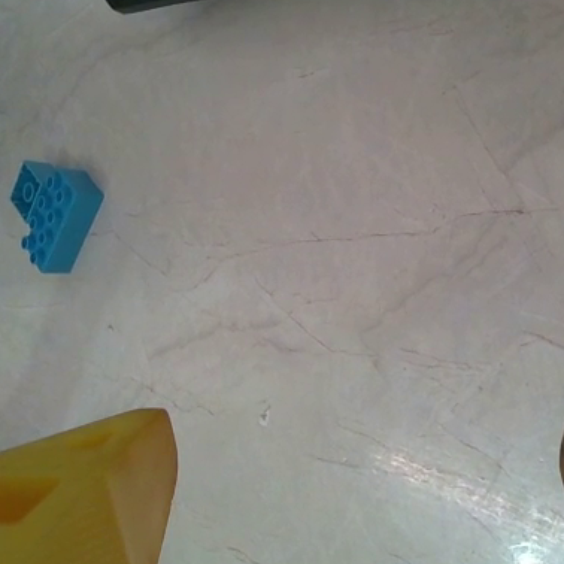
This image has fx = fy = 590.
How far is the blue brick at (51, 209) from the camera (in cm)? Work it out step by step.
True size ~ 6.7 cm
Endpoints: (32, 262), (68, 168)
Size in pixels = sqrt((68 - 32)**2 + (262 - 168)**2) = 101 px
Distance = focal length * true size / size in pixels = 590 * 6.7 / 101 = 39.1 cm
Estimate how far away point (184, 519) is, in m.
0.315
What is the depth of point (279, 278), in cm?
28.6
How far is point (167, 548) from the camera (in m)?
0.321
